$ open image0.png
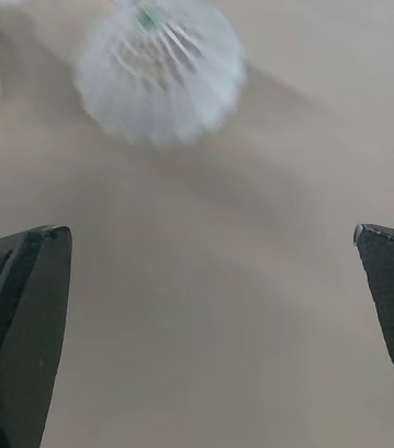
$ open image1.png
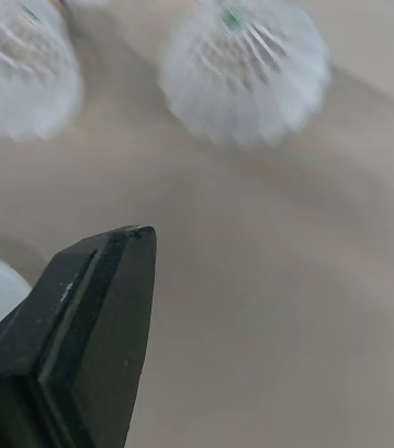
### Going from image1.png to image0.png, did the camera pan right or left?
Right

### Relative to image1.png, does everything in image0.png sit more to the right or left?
Left

